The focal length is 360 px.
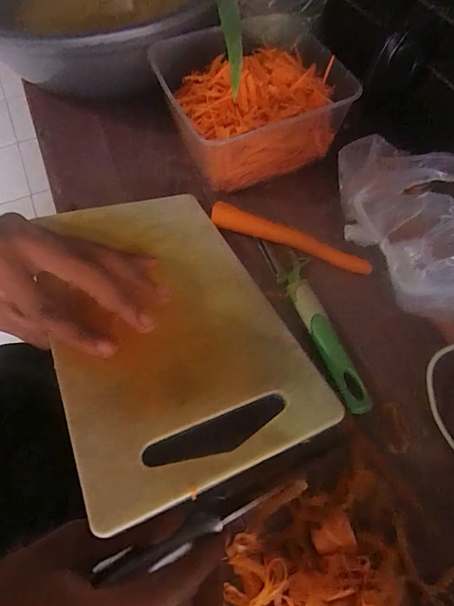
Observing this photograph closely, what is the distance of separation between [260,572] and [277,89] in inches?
14.27

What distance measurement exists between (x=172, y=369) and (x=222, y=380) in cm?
3.1

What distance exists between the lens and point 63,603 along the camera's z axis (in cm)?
15.9

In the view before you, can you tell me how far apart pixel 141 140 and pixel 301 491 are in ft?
1.190

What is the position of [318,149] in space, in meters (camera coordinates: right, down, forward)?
(0.088, -0.149, 0.351)

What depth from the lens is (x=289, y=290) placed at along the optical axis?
300 millimetres

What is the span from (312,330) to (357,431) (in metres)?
0.078

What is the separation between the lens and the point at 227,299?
0.263 m

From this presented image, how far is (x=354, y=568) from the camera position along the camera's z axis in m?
0.201

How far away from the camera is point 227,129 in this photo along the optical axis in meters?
0.331

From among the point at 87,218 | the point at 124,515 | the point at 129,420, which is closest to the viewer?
the point at 124,515

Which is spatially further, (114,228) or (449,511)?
(114,228)

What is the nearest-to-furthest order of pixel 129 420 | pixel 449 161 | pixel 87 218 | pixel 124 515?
pixel 124 515
pixel 129 420
pixel 449 161
pixel 87 218

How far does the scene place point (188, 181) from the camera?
363 millimetres

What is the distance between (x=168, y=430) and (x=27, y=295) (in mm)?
112

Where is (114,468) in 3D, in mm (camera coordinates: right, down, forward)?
(-56, 83, 183)

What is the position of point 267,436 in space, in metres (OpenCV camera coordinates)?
(0.023, 0.074, 0.203)

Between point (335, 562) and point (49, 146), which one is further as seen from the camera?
point (49, 146)

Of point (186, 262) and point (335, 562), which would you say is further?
point (186, 262)

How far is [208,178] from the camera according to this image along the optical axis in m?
0.352

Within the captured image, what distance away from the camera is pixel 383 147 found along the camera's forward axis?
27.0cm

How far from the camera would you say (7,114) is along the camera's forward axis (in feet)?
5.423

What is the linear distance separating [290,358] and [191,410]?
0.074 metres
